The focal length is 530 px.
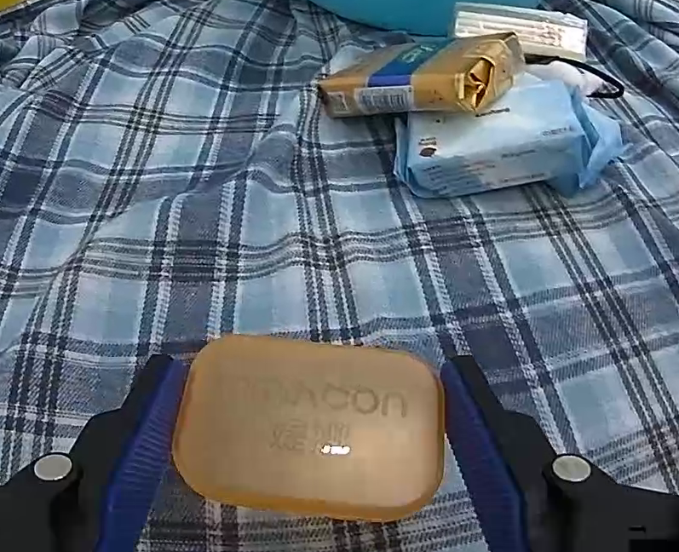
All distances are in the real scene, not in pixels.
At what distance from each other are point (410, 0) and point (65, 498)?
12.35 inches

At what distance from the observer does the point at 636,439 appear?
145 millimetres

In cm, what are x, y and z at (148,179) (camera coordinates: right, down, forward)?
(-9.0, -4.5, 23.2)

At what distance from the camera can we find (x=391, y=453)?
0.107 metres

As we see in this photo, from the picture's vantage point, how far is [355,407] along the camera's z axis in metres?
0.113

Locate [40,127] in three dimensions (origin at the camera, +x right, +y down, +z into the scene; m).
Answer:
(-0.153, -0.074, 0.229)

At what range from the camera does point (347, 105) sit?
241mm

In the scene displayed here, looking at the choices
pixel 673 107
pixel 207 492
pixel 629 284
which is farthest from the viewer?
pixel 673 107

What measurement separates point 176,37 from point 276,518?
0.913 feet

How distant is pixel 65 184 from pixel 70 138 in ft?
0.099

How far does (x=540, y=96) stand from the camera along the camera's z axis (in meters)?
0.204

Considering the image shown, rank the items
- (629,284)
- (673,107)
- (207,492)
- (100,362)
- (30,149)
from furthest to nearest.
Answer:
(673,107), (30,149), (629,284), (100,362), (207,492)

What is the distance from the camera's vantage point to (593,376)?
16.2 centimetres

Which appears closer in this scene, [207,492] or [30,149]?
[207,492]

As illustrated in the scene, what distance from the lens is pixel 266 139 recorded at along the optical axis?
0.731 ft

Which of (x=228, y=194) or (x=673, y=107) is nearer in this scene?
(x=228, y=194)

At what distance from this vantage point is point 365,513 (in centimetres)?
10.3

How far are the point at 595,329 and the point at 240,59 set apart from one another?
9.75 inches

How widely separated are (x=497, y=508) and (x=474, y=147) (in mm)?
155

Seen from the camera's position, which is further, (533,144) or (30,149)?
(30,149)

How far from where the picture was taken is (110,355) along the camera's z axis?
0.168 metres

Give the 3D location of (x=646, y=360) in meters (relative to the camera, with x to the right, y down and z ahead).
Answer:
(0.110, 0.033, 0.164)

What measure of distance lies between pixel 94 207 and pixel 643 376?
0.777 ft
